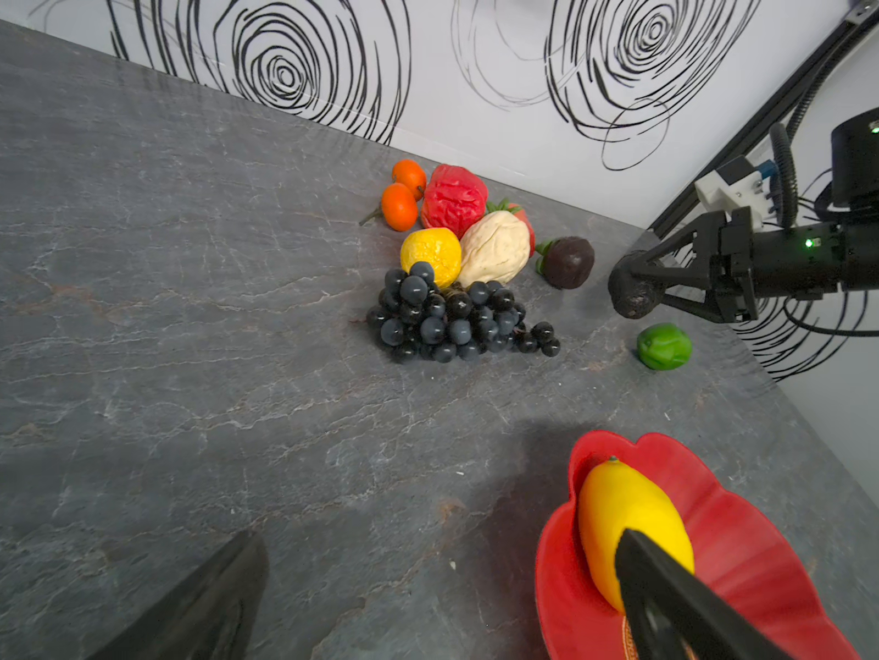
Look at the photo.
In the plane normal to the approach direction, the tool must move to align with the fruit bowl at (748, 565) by 0.229 metres right and 0.181 metres down.
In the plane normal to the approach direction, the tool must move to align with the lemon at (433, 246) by 0.008 metres left and 0.008 metres up.
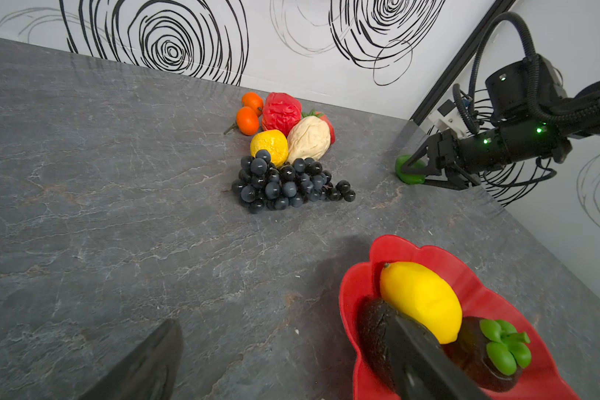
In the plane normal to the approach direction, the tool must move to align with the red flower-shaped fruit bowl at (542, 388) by 0.252 metres right and 0.186 metres down.
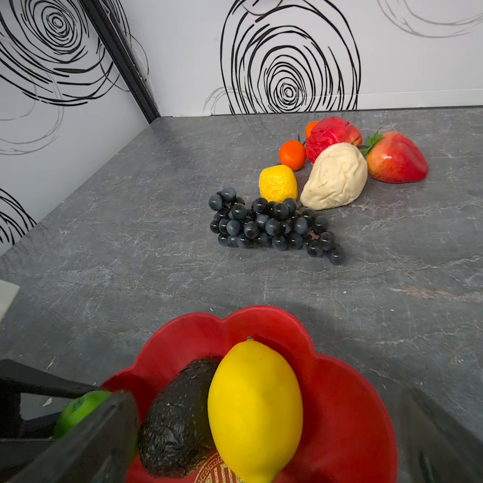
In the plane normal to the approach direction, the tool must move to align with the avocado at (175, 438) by 0.064 metres left and 0.112 metres down.
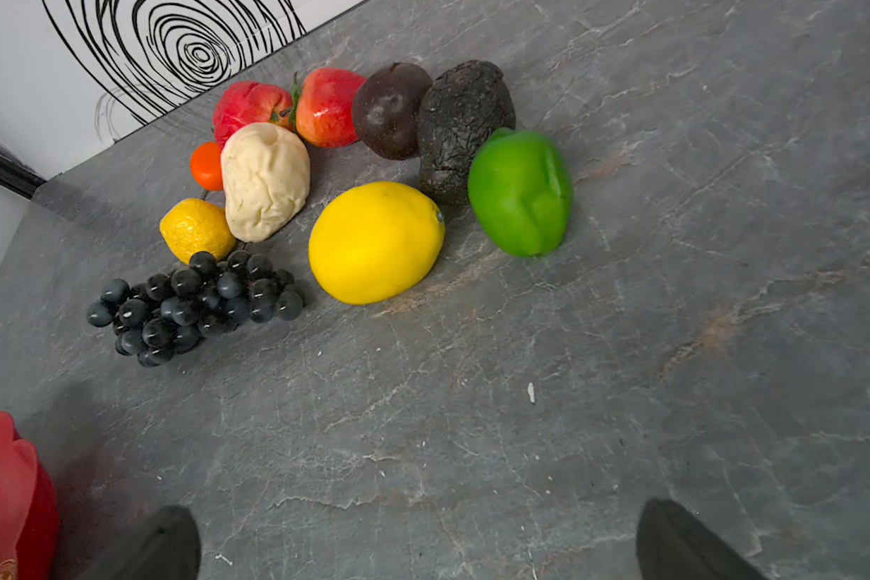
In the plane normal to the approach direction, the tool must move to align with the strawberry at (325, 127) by 0.074 metres left and 0.008 metres up.
